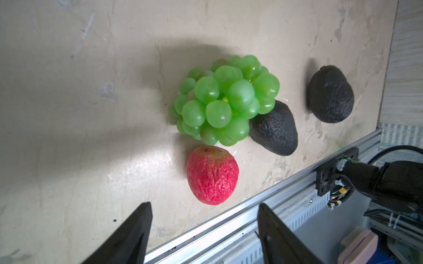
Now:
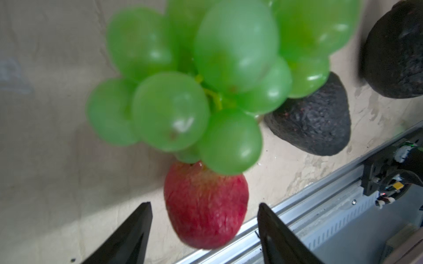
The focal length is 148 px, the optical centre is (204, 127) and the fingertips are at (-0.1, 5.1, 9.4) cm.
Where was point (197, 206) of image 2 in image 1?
[210, 172]
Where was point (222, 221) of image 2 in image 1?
[223, 185]
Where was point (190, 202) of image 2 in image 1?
[207, 170]
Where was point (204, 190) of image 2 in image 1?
[215, 162]
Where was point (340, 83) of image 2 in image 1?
[288, 110]
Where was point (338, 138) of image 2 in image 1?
[289, 141]
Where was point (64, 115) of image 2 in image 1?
[130, 116]
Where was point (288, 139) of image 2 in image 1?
[261, 142]
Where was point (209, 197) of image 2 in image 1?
[218, 167]
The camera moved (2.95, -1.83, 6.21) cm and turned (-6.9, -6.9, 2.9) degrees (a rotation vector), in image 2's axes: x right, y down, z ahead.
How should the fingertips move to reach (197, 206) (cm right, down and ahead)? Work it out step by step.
Same point in image 1: (210, 172)
Lens distortion: small
Without the rotation = (210, 172) rotated by (6.9, 6.9, -2.9) degrees = (229, 153)
Shift in y = 153 - 206 = -53 px
Pixels from centre = 153 - 127 = 26 px
Depth = (focal length * move down - pixels from centre * move ahead) / shift = (148 * (-1.83) - 26 * 6.21) / (-53) = (-270.84 - 161.46) / (-53) = -432.3 / (-53) = 8.2 cm
Right of the camera: about -0.4 cm
Down from the camera: about 4.0 cm
From the fingertips = (right, down, depth) - fingertips = (-0.4, 4.0, 8.2) - (-0.1, 5.1, 9.4) = (-0.3, -1.1, -1.2) cm
Is that point where the fingertips would close? maybe
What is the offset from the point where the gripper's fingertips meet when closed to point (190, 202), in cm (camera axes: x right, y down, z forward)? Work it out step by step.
Same point in image 1: (207, 170)
Lens distortion: small
Without the rotation = (207, 170) rotated by (6.9, 6.9, -2.9) degrees = (226, 151)
Shift in y = 151 - 202 = -51 px
Pixels from centre = 151 - 127 = 24 px
Depth = (focal length * move down - pixels from centre * move ahead) / shift = (148 * (-1.83) - 24 * 6.21) / (-51) = (-270.84 - 149.04) / (-51) = -419.88 / (-51) = 8.2 cm
Right of the camera: about -0.7 cm
Down from the camera: about 3.9 cm
From the fingertips = (right, down, depth) - fingertips = (-0.7, 3.9, 8.2) - (-0.1, 5.1, 9.4) = (-0.6, -1.2, -1.2) cm
Is that point where the fingertips would close? maybe
